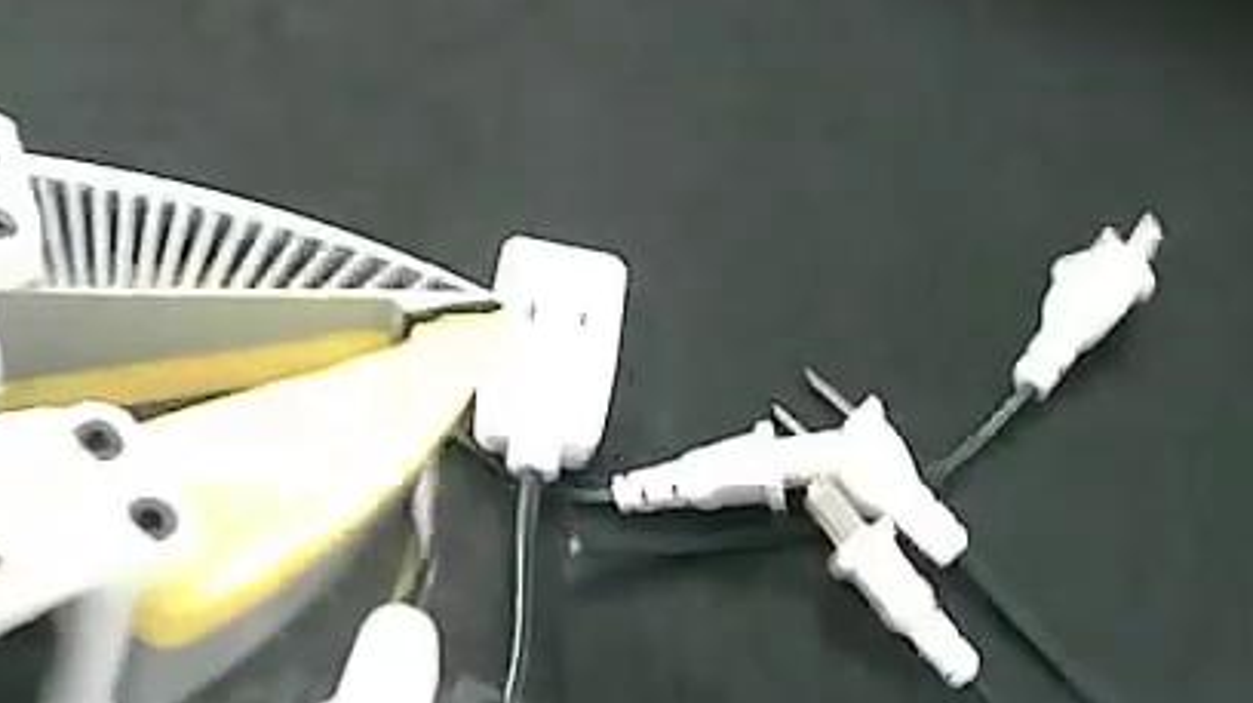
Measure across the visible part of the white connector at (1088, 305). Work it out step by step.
Physical size ≈ 2.2 cm
Endpoints: (1052, 268), (1112, 330)
Size in pixels = √((1112 - 1052)² + (330 - 268)²) = 86 px
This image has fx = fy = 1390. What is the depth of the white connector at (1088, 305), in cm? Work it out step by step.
Depth = focal length × physical size / size in pixels = 1390 × 2.2 / 86 = 35.6 cm
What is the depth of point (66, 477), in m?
0.142
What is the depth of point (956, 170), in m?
0.369
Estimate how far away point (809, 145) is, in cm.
36.8
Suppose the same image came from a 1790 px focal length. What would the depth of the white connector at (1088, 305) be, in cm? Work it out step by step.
Depth = focal length × physical size / size in pixels = 1790 × 2.2 / 86 = 45.8 cm
